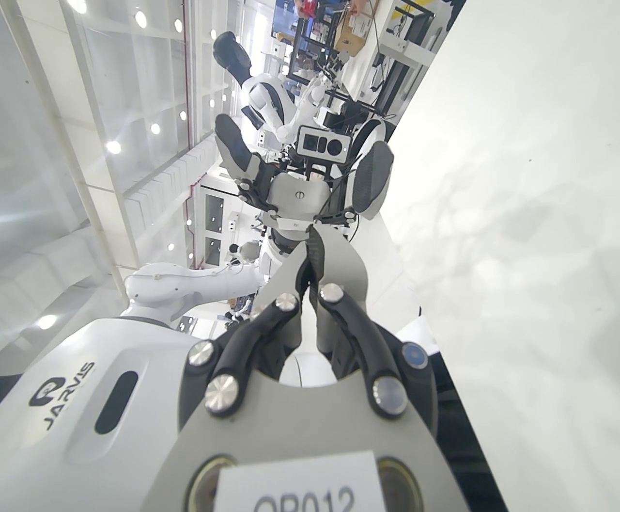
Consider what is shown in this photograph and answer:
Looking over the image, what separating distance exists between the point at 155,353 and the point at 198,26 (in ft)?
20.848

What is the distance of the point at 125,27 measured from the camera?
10.570 feet

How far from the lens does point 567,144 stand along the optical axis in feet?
0.605

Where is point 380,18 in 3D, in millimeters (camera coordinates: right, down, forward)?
(327, -1108, 1059)

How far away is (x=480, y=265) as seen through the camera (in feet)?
0.759

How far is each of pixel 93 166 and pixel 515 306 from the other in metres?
4.712

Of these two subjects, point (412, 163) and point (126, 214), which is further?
point (126, 214)

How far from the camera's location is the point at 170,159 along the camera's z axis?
4937 millimetres

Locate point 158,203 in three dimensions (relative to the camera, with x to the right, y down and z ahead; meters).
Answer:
(-3.319, -0.903, 4.619)

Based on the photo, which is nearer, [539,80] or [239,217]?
[539,80]

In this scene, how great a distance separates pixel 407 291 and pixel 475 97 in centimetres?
128.8

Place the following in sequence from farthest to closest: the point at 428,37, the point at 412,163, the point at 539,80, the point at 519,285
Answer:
the point at 428,37
the point at 412,163
the point at 539,80
the point at 519,285

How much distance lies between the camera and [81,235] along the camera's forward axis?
3.539 meters

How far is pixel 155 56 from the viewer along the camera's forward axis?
3822 millimetres

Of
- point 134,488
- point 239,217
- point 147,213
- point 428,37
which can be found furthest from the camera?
point 239,217

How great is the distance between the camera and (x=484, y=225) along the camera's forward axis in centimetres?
23.8

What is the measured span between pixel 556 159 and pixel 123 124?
17.470 ft

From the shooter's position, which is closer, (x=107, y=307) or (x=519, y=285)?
(x=519, y=285)

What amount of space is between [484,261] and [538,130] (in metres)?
0.133

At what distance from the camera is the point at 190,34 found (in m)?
4.167

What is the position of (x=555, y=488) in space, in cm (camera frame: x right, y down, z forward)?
(16.1, 16.2, 14.1)

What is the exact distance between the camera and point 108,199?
3494 mm

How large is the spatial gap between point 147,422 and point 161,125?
5.732m
